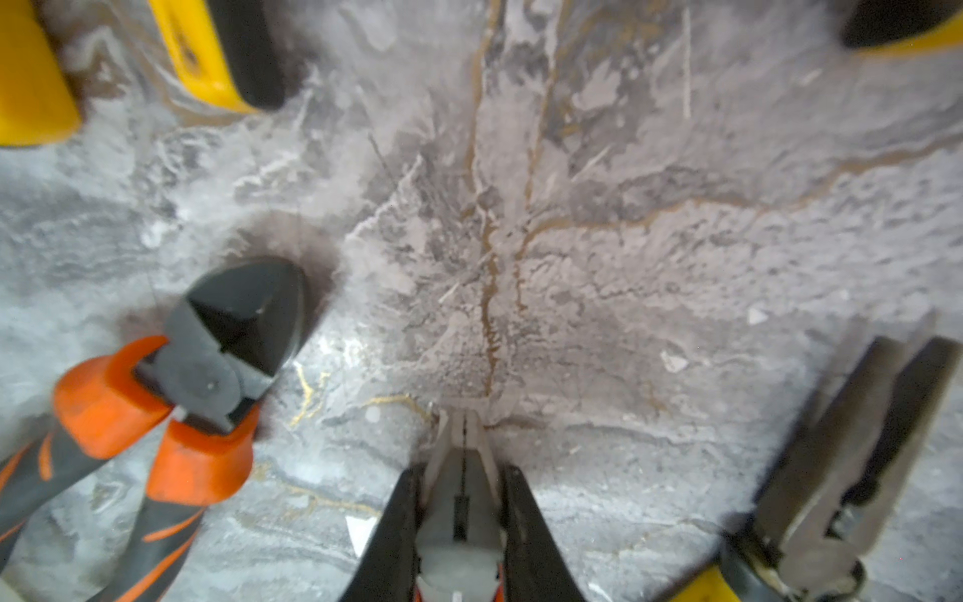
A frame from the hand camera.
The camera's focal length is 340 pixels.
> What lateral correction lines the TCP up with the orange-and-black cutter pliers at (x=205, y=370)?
left 5.4cm
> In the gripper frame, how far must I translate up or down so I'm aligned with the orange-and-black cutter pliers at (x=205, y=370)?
up 4.3cm
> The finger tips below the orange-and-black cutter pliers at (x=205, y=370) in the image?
yes
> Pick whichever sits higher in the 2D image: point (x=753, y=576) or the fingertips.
the fingertips
